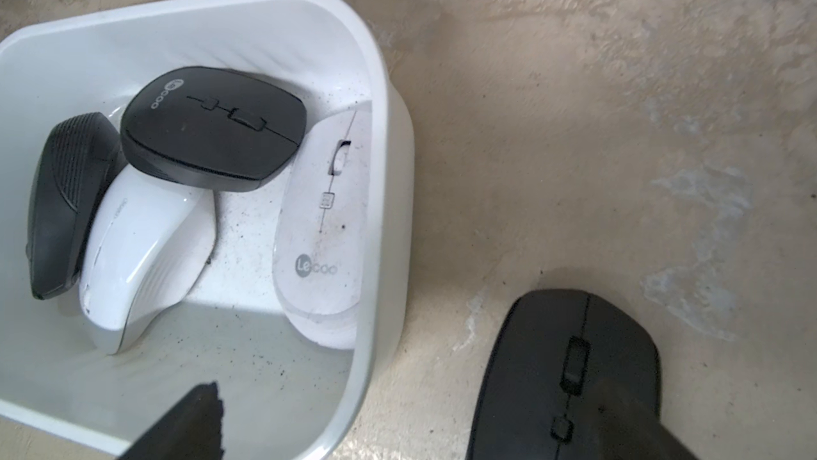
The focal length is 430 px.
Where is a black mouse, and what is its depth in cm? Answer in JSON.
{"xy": [210, 128], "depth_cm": 20.5}
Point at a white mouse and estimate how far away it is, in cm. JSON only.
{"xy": [155, 218], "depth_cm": 22.2}
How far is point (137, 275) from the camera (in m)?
0.220
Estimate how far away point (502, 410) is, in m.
0.154
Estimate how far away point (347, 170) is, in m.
0.192
